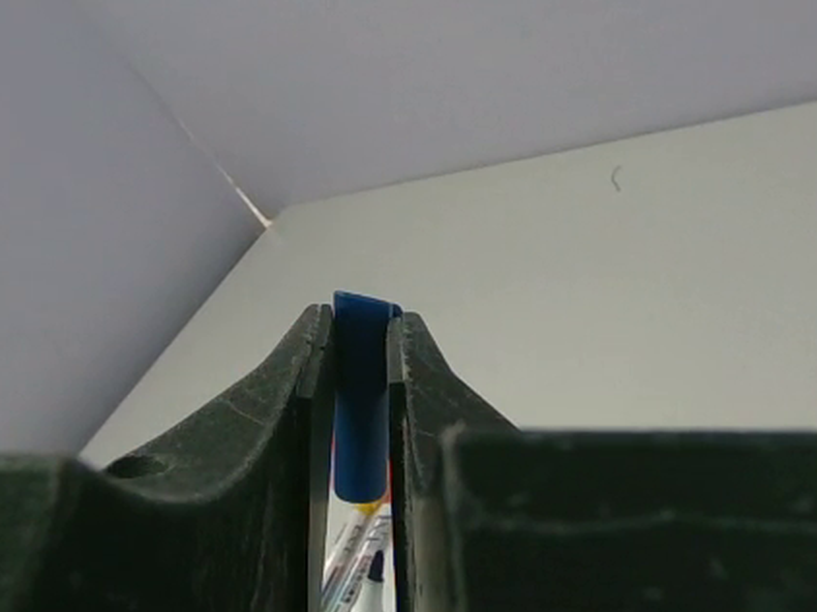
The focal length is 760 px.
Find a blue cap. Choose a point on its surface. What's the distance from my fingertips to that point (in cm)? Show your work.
Where the fingertips would meet: pixel (380, 320), depth ≈ 14.9 cm
Blue cap: pixel (363, 318), depth ≈ 14.6 cm
Forward = object depth − fingertip depth = 14.6 − 14.9 = -0.3 cm
Right of the fingertips ≈ -0.3 cm
Down from the fingertips ≈ -0.1 cm
Total distance = √(forward² + right² + down²) = √((-0.3)² + (-0.3)² + (-0.1)²) = 0.4 cm
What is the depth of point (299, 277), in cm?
80.0
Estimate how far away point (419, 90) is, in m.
0.735
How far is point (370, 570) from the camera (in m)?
0.442
